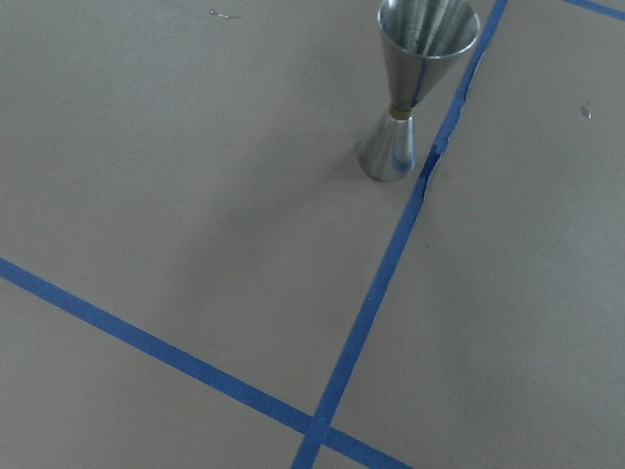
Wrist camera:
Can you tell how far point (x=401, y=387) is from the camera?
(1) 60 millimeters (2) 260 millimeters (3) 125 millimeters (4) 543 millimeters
2
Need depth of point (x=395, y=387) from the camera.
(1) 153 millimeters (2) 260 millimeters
2
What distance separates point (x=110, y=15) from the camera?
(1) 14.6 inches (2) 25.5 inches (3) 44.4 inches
1
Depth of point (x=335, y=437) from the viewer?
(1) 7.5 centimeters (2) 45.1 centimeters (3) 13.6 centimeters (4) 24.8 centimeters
4
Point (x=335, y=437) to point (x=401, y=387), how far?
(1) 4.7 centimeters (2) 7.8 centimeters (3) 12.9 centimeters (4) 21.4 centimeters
1
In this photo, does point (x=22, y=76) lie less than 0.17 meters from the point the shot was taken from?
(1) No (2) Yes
1
